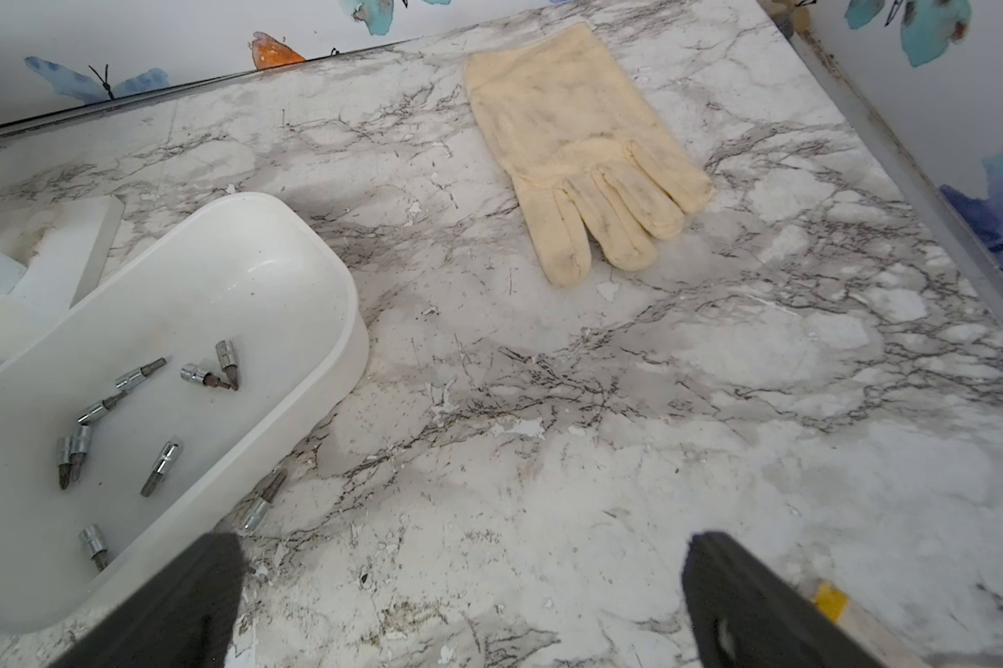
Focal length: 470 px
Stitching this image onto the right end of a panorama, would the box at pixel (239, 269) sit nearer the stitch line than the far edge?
yes
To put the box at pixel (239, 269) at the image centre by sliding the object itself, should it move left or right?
right
